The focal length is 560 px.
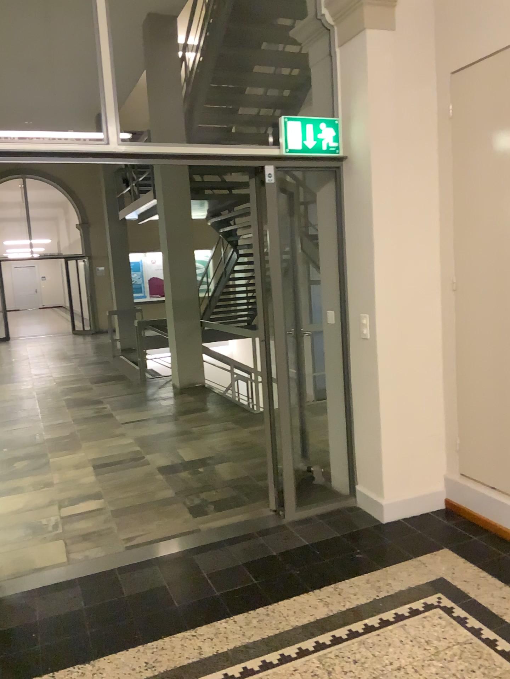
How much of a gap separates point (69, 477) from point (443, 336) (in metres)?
2.95

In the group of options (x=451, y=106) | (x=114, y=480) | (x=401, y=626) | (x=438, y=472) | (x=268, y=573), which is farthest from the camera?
(x=114, y=480)

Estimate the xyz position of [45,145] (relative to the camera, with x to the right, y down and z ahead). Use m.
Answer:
(-1.01, -0.90, 2.73)

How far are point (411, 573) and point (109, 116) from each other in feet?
8.91

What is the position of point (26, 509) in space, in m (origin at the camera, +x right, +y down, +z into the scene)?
(-1.54, 1.20, 3.82)

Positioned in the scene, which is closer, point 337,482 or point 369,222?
point 369,222

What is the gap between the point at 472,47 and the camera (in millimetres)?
2914

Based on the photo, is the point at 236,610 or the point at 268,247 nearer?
the point at 236,610

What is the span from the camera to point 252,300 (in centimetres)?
345

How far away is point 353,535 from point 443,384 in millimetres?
1042

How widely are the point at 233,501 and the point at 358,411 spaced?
1049mm

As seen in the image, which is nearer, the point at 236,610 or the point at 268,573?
the point at 236,610

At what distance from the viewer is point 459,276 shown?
3.24 metres

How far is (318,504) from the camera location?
360 cm

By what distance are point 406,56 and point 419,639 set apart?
114 inches

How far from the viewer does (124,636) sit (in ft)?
7.87

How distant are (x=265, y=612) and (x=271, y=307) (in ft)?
5.39

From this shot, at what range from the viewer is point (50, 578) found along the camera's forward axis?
2898 mm

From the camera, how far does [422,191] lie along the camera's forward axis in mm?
3258

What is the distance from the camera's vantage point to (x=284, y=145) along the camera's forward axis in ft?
10.5

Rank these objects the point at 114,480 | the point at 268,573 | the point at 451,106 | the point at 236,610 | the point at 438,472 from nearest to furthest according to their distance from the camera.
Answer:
the point at 236,610
the point at 268,573
the point at 451,106
the point at 438,472
the point at 114,480

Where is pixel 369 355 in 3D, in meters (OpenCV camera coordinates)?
(0.67, 0.14, 3.28)

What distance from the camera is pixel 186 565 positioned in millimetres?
2957
